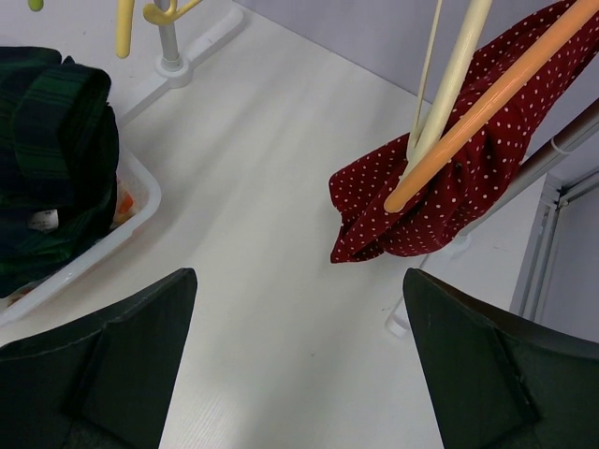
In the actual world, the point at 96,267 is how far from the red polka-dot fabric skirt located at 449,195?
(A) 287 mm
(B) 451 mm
(B)
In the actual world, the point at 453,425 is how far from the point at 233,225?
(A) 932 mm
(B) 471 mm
(B)
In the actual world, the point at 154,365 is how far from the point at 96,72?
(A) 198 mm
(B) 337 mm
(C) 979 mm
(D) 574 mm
(B)
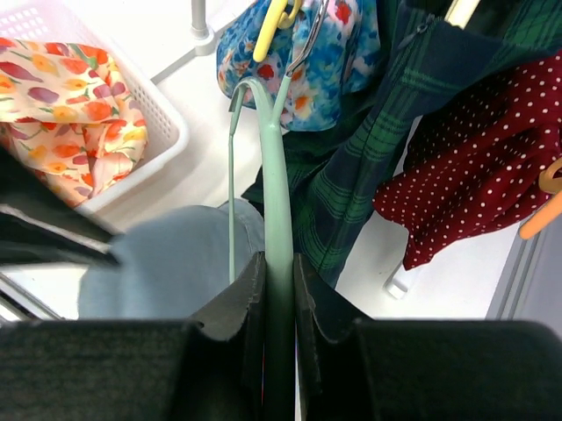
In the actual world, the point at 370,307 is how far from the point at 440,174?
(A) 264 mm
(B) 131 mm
(A)
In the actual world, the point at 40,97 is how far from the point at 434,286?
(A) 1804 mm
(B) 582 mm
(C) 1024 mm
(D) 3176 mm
(B)
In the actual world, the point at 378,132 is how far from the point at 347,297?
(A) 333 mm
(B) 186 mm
(A)
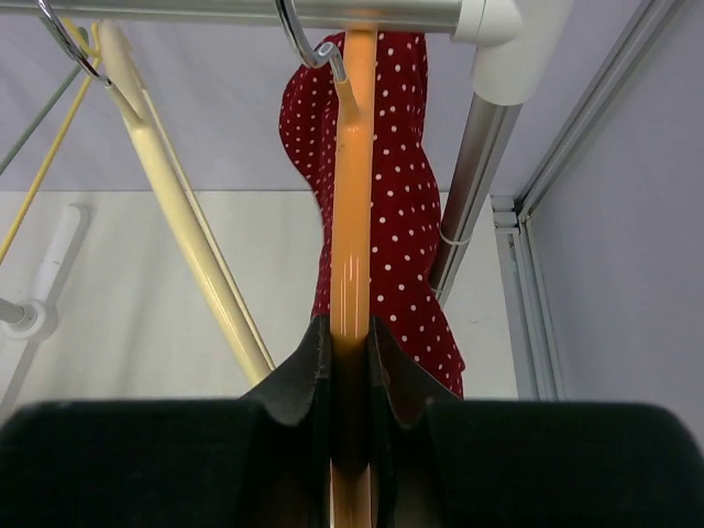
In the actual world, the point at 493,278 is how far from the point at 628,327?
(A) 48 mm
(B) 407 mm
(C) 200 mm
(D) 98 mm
(C)
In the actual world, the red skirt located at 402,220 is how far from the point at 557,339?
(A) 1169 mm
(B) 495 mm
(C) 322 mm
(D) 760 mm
(B)
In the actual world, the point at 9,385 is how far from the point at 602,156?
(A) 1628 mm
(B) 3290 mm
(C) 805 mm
(C)
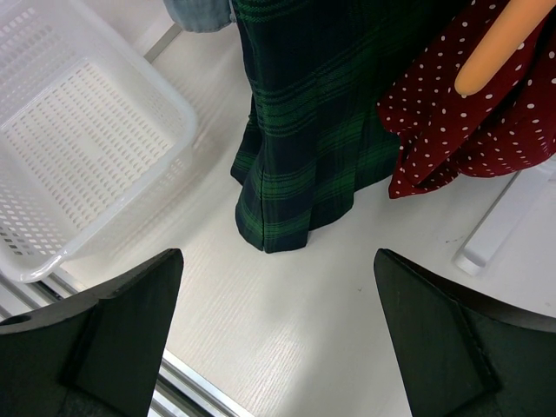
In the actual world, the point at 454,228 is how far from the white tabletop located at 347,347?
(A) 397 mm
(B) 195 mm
(B)
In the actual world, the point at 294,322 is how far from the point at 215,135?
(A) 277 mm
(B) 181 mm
(A)
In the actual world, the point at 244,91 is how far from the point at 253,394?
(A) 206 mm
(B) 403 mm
(B)
